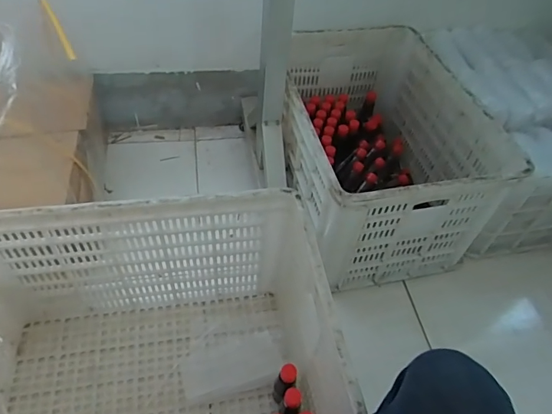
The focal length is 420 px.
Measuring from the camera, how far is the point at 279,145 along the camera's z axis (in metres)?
1.030

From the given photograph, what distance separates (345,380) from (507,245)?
0.720 meters

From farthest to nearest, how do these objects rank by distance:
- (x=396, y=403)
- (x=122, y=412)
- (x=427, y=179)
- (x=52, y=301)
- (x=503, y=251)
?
1. (x=427, y=179)
2. (x=503, y=251)
3. (x=52, y=301)
4. (x=122, y=412)
5. (x=396, y=403)

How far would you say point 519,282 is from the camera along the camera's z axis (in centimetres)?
113.8

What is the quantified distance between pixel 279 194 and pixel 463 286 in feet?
2.340

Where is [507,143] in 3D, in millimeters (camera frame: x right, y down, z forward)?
(490, -134, 896)

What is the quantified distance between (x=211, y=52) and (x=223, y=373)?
864 mm

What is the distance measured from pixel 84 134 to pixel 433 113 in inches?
34.68

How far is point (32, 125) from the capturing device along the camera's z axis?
0.850 m

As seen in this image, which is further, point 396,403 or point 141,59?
point 141,59

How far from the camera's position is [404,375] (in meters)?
0.485

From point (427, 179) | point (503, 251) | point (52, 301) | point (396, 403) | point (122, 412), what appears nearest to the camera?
point (396, 403)

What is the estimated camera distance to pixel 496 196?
2.940 ft

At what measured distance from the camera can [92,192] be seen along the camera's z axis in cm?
98.0

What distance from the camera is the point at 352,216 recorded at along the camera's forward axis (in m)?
0.806

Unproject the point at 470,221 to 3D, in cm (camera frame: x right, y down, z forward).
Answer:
(43.0, 3.2, 93.3)

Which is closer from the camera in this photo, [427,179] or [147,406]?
[147,406]

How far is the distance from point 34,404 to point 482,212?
100.1 cm

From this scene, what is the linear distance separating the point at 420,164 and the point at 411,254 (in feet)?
1.133

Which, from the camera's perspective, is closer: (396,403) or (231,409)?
(396,403)

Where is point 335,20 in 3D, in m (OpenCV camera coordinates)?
(0.227, -0.708, 1.606)

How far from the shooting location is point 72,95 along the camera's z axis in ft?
3.228

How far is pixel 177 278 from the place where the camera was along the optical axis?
91.2 centimetres
